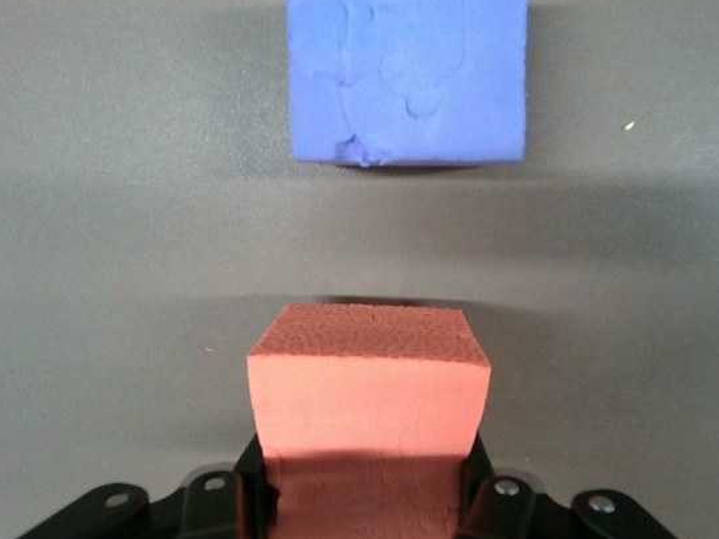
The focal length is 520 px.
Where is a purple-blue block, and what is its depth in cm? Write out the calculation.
Position in the image: (408, 29)
Endpoints: (290, 54), (525, 54)
Size in pixels = 525 - 290 = 235 px
Actual size ~ 5.9 cm
Depth = focal length * actual size / size in pixels = 520 * 5.9 / 235 = 13.1 cm
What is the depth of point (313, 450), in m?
0.127
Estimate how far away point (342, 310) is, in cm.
16.7
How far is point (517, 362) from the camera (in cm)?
20.2
